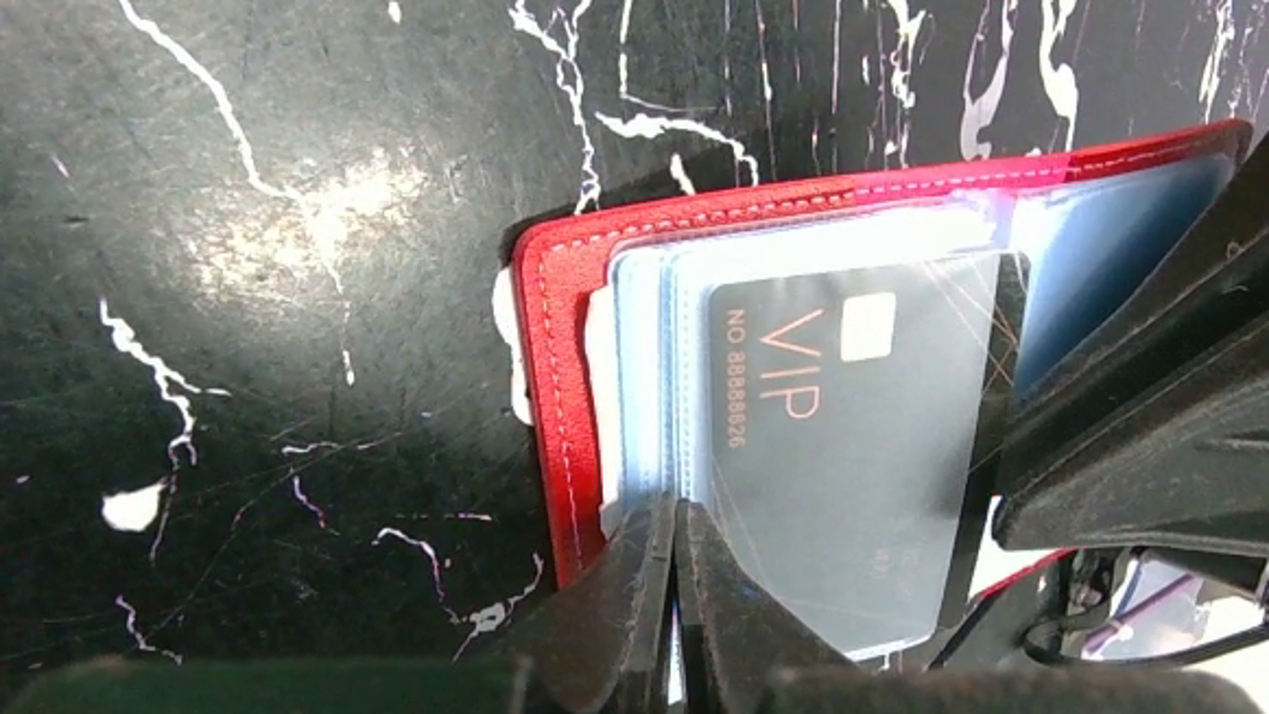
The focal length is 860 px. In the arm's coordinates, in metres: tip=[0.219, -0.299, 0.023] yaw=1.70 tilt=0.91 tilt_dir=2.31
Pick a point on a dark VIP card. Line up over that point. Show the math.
Dark VIP card: pixel (857, 383)
Where the gripper would land: (634, 499)
Offset right in the picture ≈ 0.022 m
Offset up in the picture ≈ 0.025 m
Picture right, in the arm's axes = (cos(yaw), sin(yaw)) = (cos(1.70), sin(1.70)) = (-0.129, 0.992)
Picture up, in the arm's axes = (-sin(yaw), cos(yaw)) = (-0.992, -0.129)
Move = offset right × picture right + offset up × picture up = 0.022 × (-0.129, 0.992) + 0.025 × (-0.992, -0.129) = (-0.028, 0.019) m
Goal = tip + move = (0.219, -0.299) + (-0.028, 0.019) = (0.191, -0.280) m
Distance to move = √((-0.028)² + 0.019²) = 0.034 m
Lined up to begin with (within 0.02 m)? 0.034 ≥ 0.02, so no
